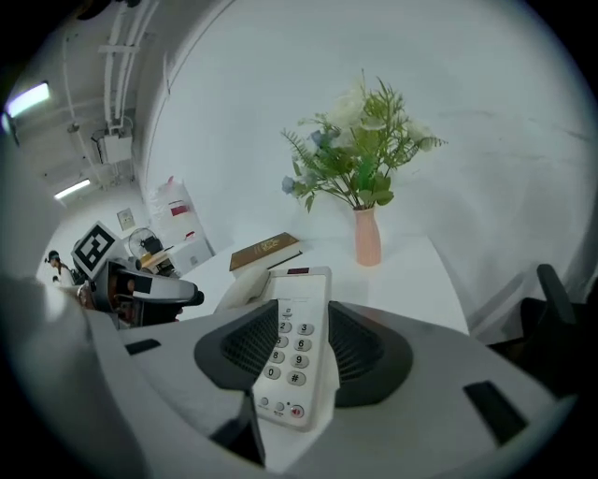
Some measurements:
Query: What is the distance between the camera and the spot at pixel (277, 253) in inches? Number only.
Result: 16.4
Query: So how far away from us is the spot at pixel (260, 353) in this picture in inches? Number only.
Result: 3.3
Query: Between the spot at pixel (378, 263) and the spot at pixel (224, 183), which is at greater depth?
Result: spot at pixel (224, 183)
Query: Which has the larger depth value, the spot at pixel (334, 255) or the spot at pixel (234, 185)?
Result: spot at pixel (234, 185)
